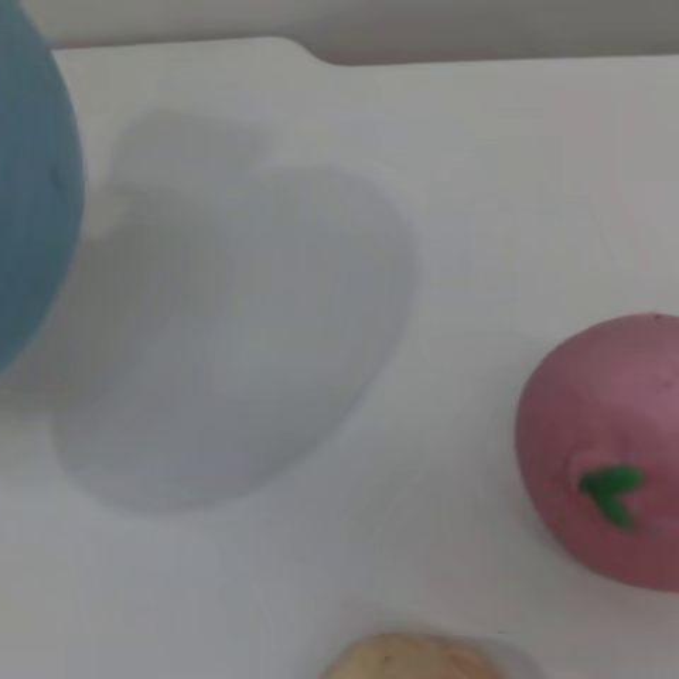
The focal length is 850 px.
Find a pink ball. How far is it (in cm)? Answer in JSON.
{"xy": [599, 409], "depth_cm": 18.8}
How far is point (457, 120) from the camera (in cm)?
32.7
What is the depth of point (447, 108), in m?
0.335
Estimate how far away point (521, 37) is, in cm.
36.2
